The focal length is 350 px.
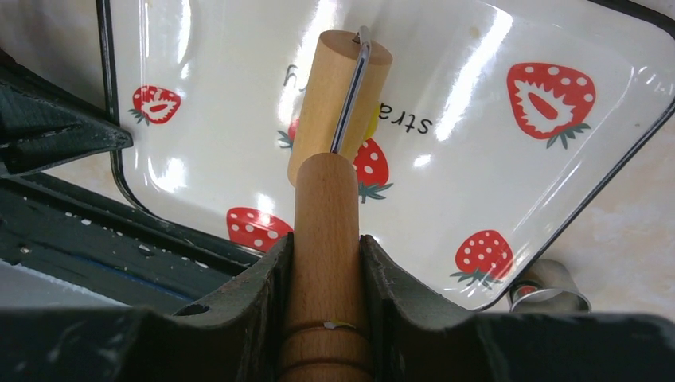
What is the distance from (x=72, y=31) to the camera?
0.245 meters

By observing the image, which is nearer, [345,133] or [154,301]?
[345,133]

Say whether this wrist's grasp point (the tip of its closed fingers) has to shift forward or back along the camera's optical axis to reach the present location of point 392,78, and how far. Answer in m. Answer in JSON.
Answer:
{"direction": "forward", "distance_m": 0.078}

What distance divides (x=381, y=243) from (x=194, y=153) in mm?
177

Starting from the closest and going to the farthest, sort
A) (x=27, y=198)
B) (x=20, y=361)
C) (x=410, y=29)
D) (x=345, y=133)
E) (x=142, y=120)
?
(x=20, y=361) < (x=345, y=133) < (x=410, y=29) < (x=142, y=120) < (x=27, y=198)

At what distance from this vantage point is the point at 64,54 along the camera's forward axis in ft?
0.837

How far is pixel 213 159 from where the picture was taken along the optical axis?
0.285 metres

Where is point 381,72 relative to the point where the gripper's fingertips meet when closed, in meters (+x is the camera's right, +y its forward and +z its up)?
(0.026, 0.025, 0.082)

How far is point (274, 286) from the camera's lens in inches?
3.59

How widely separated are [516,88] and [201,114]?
0.735 feet

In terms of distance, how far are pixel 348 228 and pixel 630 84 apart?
0.682 feet

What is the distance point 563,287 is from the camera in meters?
0.272

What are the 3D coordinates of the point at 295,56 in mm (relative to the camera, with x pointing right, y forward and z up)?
(-28, 229, 92)

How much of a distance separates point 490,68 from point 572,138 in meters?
0.078

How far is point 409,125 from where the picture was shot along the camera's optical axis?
24.3 cm

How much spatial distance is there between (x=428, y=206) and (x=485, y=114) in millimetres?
83

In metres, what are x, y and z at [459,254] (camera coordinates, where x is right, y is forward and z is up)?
(0.107, 0.300, -0.053)

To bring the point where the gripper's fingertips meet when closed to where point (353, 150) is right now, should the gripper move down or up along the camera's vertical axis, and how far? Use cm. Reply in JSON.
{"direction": "up", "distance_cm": 4.5}

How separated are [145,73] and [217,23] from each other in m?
0.072

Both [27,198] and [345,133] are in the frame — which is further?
[27,198]

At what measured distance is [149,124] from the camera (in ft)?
0.905

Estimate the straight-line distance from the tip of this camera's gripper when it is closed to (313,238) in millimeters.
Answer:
22

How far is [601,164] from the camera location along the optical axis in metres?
0.240

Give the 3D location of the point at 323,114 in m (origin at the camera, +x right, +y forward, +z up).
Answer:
(-0.007, 0.177, 0.041)

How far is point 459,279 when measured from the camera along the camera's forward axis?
0.316 meters

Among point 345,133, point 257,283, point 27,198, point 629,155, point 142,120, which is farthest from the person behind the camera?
point 27,198

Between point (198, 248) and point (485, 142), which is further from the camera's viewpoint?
point (198, 248)
